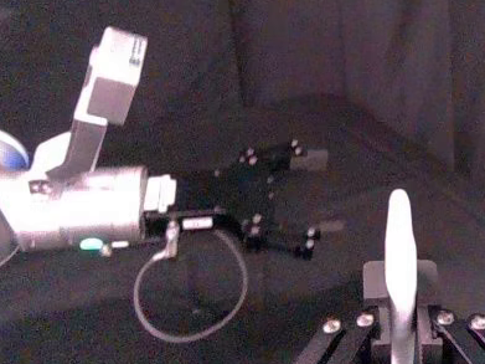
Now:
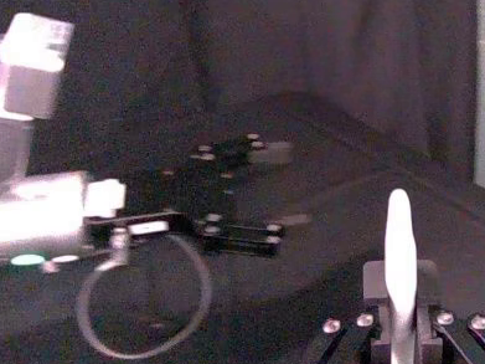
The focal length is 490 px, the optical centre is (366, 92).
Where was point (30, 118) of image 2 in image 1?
[107, 122]
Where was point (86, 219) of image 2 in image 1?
[145, 212]
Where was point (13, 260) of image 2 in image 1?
[80, 243]
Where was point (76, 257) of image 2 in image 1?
[128, 243]
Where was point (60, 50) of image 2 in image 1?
[139, 65]
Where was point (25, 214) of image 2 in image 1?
[92, 203]
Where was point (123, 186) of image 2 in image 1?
[174, 182]
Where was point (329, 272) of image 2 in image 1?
[355, 274]
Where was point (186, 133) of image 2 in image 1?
[226, 130]
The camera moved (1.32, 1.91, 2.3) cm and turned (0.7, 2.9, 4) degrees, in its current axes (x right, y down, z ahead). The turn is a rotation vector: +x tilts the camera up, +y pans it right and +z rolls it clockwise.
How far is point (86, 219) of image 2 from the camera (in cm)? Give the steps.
Match in image 1: (145, 212)
Lens distortion: small
With the camera's turn undone = (145, 212) rotated by (-0.7, -2.9, -4) degrees = (123, 238)
Parallax in x = 123 - 86 = 37 px
Pixels from centre = 123 - 366 = -243 px
Depth = (focal length · move right - pixels from centre · move ahead) / parallax = (490 · 1.32 - (-243) · 2.3) / 37 = (646.8 - (-558.9)) / 37 = 1205.7 / 37 = 32.6 cm
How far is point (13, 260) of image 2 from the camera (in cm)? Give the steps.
Match in image 1: (80, 243)
Lens distortion: too large to triangulate
Depth ≈ 31.0 cm
